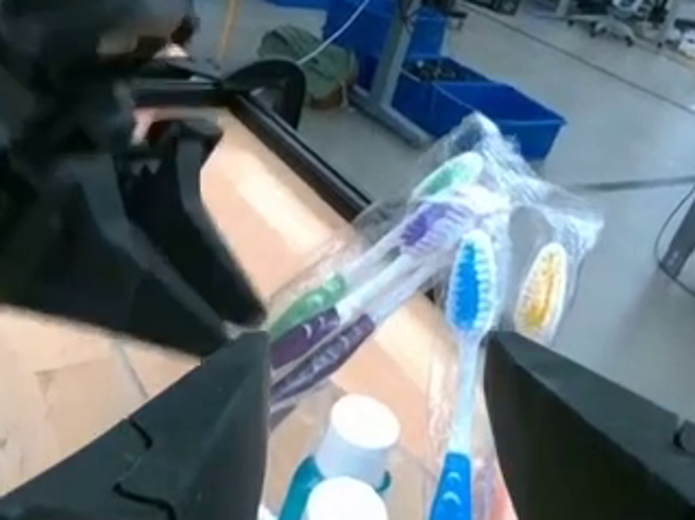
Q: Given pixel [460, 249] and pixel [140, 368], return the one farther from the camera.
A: Pixel [140, 368].
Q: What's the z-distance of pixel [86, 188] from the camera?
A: 20.3 cm.
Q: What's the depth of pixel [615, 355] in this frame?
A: 205.3 cm.
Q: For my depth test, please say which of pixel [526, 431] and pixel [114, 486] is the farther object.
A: Pixel [526, 431].
